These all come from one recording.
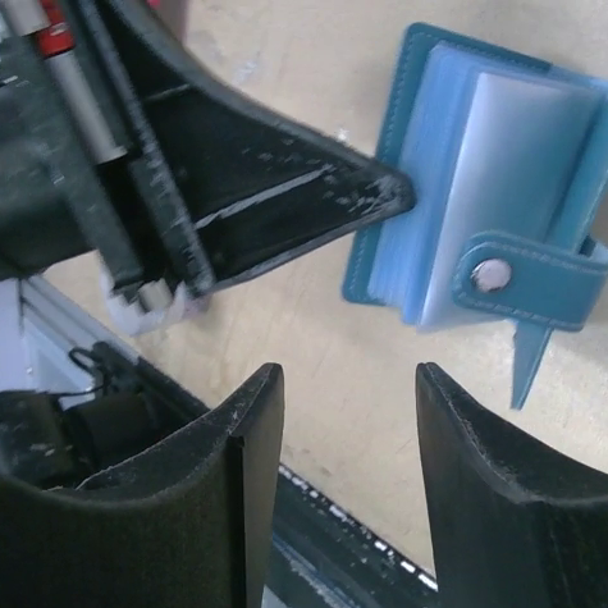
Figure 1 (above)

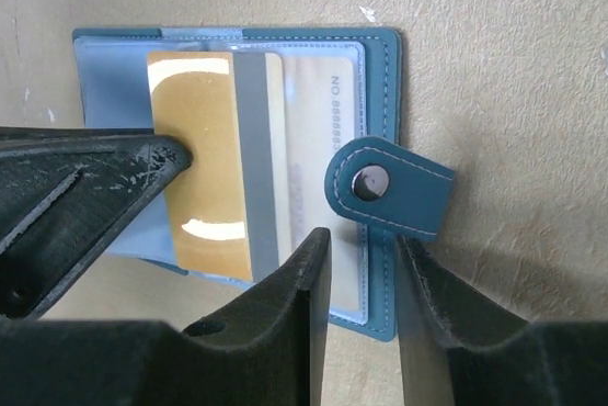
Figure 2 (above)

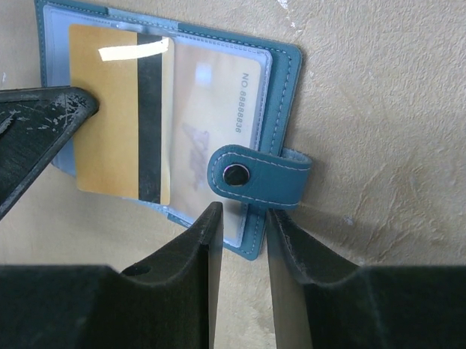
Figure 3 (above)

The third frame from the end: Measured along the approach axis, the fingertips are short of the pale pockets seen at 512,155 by 0.070m.
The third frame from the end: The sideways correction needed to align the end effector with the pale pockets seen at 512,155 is 0.052m right.
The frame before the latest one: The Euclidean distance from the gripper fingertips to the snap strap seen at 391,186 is 0.033m.
